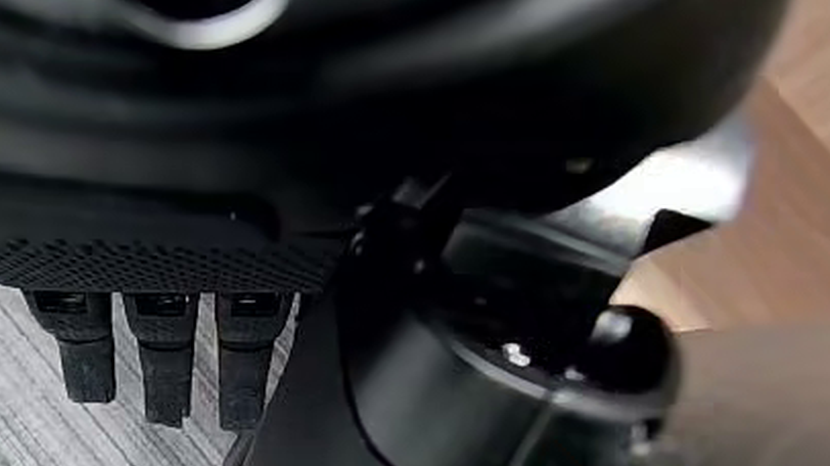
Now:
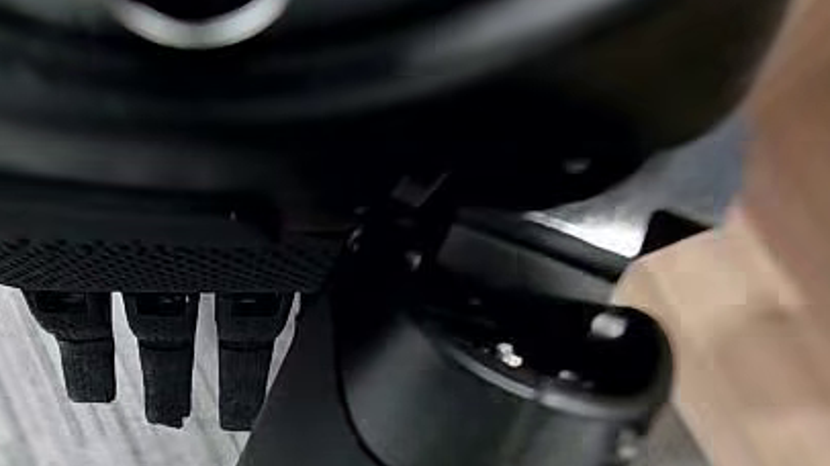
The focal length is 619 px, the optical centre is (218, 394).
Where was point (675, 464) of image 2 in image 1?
hidden
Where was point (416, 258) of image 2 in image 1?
on the gripper
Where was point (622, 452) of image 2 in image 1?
on the gripper
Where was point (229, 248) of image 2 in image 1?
on the gripper
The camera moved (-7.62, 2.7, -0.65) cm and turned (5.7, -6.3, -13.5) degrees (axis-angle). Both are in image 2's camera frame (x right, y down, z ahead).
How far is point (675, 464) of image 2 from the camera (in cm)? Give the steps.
Same point in image 1: hidden, so can't triangulate
Depth ≈ 57.3 cm
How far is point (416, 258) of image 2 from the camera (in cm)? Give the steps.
Same point in image 1: it moves with the camera, so can't triangulate
Depth ≈ 5.8 cm
